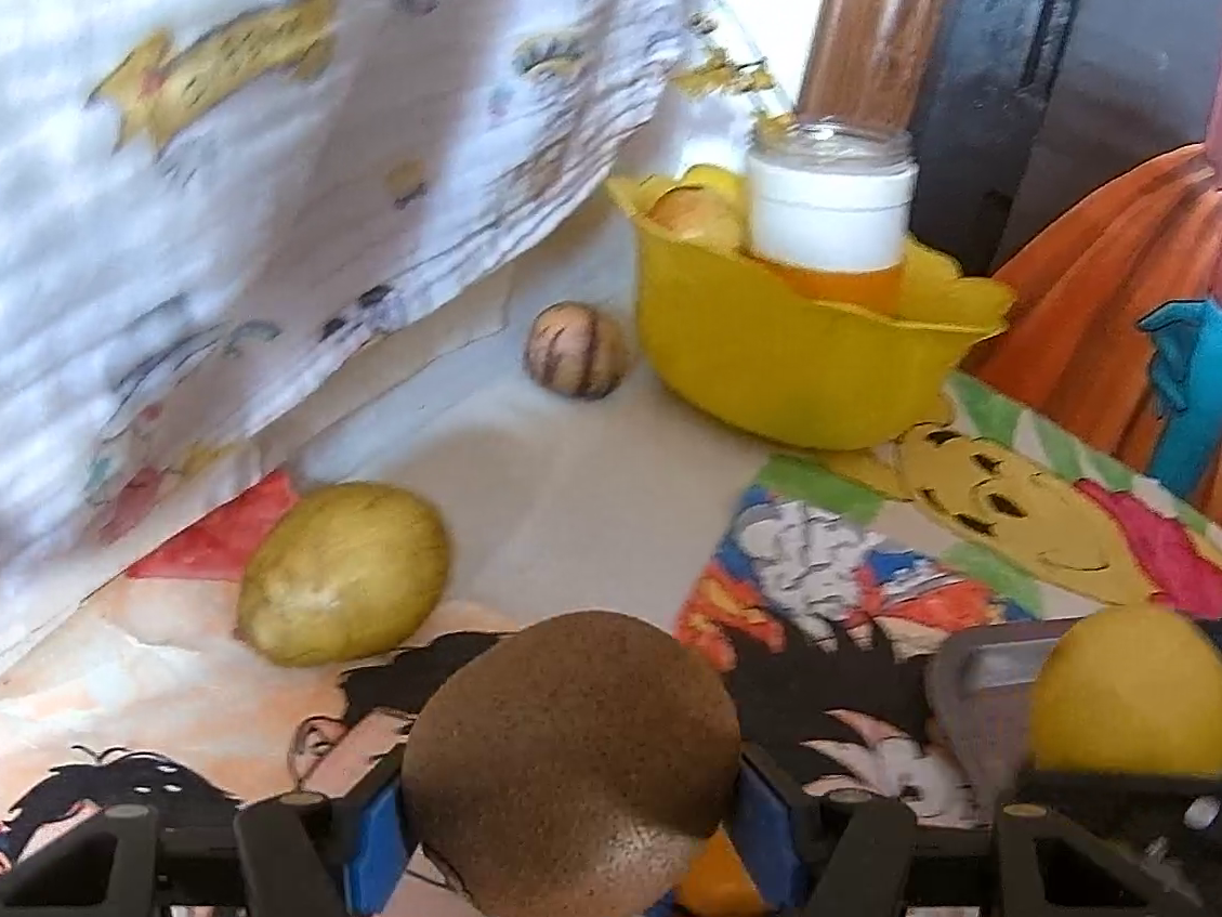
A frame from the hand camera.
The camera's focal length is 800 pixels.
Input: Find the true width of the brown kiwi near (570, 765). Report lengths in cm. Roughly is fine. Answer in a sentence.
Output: A gripper closing on the brown kiwi near (570, 765) needs an opening of about 5cm.
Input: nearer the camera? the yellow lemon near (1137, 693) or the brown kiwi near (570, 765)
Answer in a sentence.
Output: Out of the yellow lemon near (1137, 693) and the brown kiwi near (570, 765), closest to the camera is the brown kiwi.
